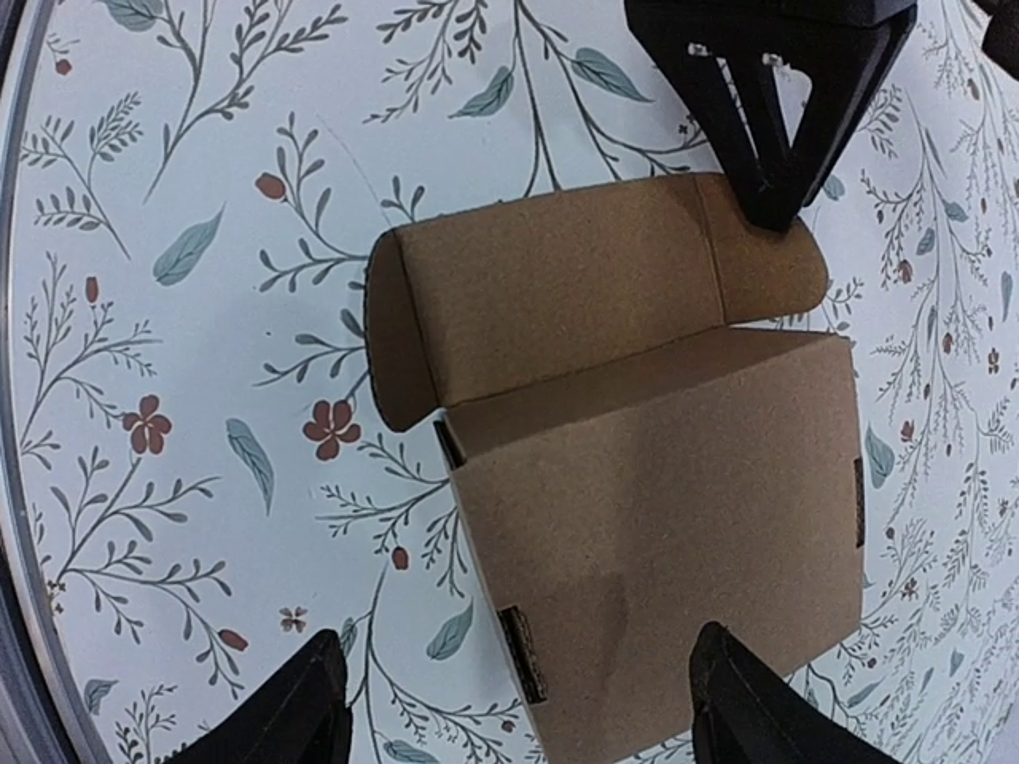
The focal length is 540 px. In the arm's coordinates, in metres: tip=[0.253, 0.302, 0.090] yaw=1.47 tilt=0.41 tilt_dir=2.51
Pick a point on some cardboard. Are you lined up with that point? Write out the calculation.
Cardboard: at (653, 457)
Where the gripper would land: (497, 609)
Error right in the image ≈ 0.037 m
Error up in the image ≈ 0.033 m
Image right, in the arm's axes = (cos(yaw), sin(yaw)) = (cos(1.47), sin(1.47)) = (0.101, 0.995)
Image up, in the arm's axes = (-sin(yaw), cos(yaw)) = (-0.995, 0.101)
Move = error right * image right + error up * image up = 0.037 * (0.101, 0.995) + 0.033 * (-0.995, 0.101) = (-0.029, 0.040) m
New position = tip + move = (0.253, 0.302) + (-0.029, 0.040) = (0.224, 0.342) m
Length of the move = sqrt((-0.029)^2 + 0.040^2) = 0.049 m
Lined up (within 0.02 m)? 0.049 >= 0.02, so no
